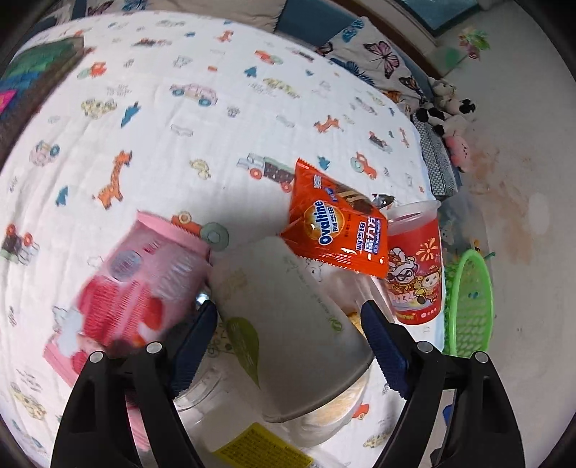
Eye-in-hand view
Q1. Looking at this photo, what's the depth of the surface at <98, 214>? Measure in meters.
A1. 0.118 m

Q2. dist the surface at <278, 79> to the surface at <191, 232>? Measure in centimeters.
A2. 23.4 cm

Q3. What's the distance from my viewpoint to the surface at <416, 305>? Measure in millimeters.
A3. 183 mm

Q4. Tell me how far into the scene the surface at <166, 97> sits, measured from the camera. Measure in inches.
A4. 6.2 in

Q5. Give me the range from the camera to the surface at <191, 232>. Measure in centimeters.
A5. 14.9 cm

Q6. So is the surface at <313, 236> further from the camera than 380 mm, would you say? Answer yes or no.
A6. No

